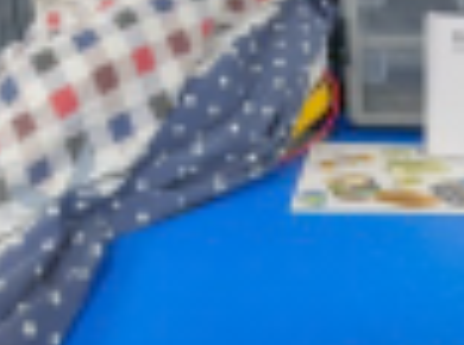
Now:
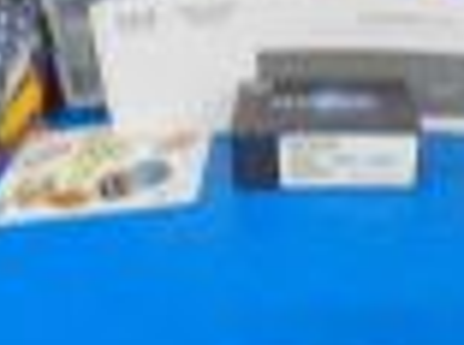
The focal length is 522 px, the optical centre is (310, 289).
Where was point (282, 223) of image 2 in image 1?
out of view
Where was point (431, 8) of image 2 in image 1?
out of view
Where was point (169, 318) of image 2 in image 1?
out of view
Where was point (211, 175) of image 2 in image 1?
out of view
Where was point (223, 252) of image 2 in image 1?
out of view
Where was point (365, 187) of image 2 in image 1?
out of view
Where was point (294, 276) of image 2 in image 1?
out of view
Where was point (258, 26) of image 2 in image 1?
out of view
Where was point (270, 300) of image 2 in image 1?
out of view
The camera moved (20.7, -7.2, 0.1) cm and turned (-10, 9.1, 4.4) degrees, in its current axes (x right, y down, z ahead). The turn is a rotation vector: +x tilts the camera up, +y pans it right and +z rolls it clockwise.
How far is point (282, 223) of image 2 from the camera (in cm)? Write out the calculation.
Match in image 1: out of view, so can't triangulate
Estimated depth ~ 37.6 cm
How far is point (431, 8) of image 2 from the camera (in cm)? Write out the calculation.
Match in image 1: out of view, so can't triangulate
Estimated depth ~ 37.5 cm
